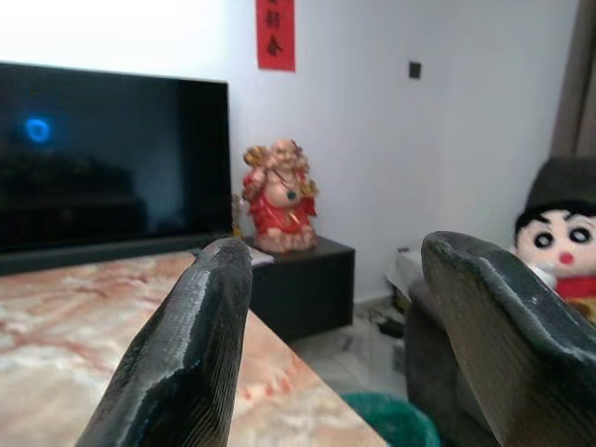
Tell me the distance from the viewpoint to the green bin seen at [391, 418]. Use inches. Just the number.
38.7

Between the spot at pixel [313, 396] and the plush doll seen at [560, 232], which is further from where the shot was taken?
plush doll seen at [560, 232]

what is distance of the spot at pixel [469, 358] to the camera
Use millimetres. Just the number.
77

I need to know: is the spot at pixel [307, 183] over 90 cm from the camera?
yes

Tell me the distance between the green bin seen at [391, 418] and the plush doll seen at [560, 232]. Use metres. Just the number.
0.708

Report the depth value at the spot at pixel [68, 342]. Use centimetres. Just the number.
47.4

